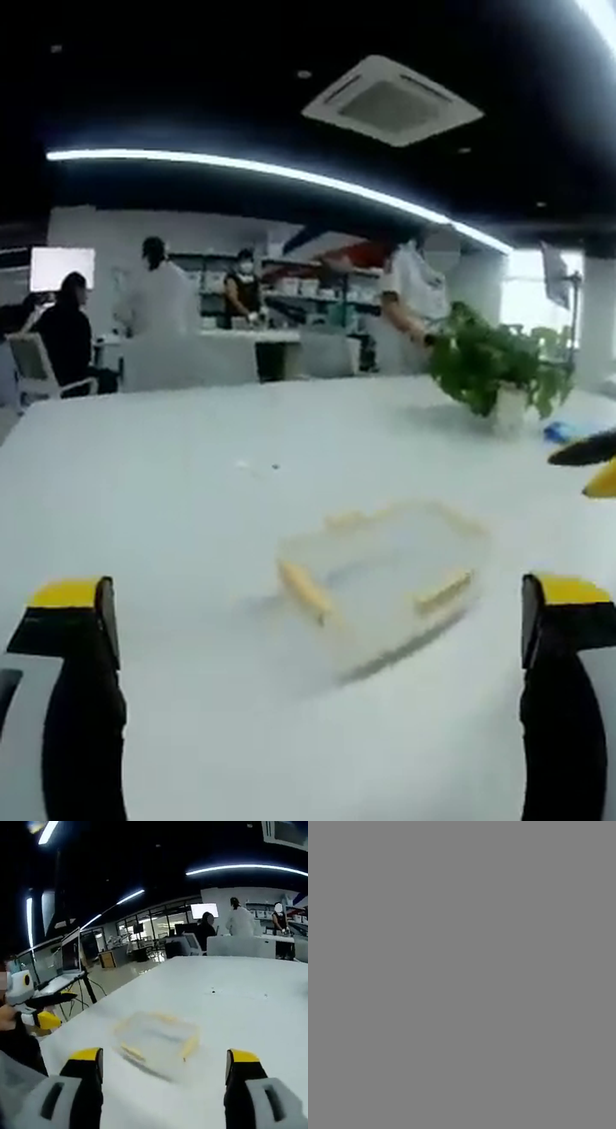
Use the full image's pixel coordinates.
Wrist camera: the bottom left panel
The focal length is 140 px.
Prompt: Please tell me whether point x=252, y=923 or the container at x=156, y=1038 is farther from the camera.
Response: Point x=252, y=923, by depth.

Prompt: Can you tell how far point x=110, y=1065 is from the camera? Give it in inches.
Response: 10.1 inches or so.

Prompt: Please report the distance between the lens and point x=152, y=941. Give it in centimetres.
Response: Point x=152, y=941 sits about 548.6 centimetres away.

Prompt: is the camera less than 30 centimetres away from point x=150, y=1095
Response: Yes

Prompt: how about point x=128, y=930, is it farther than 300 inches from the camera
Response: No

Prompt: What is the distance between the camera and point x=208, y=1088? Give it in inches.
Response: Roughly 6.4 inches.

